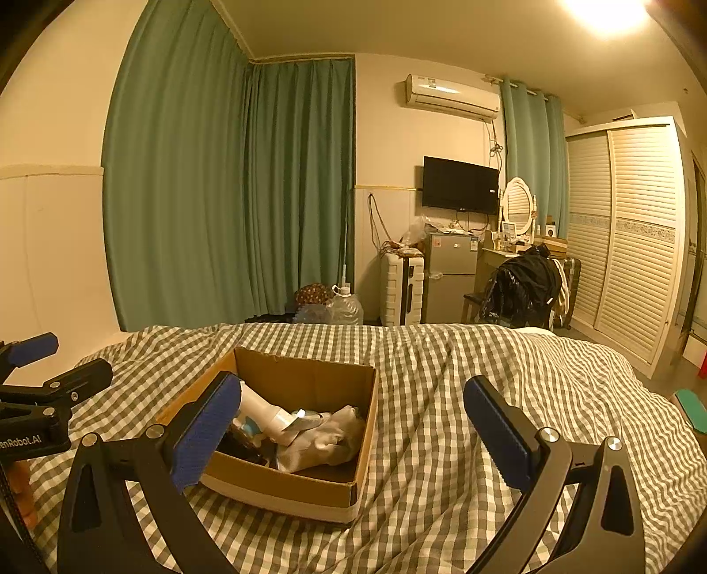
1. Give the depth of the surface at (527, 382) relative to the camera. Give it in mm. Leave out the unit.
334
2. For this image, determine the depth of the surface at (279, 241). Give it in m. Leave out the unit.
2.099
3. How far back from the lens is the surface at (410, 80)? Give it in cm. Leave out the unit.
157.5
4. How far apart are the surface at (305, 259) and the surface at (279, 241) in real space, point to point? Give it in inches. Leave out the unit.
10.1
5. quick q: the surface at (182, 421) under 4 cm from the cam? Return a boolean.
False
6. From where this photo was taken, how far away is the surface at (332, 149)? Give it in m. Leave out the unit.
1.868
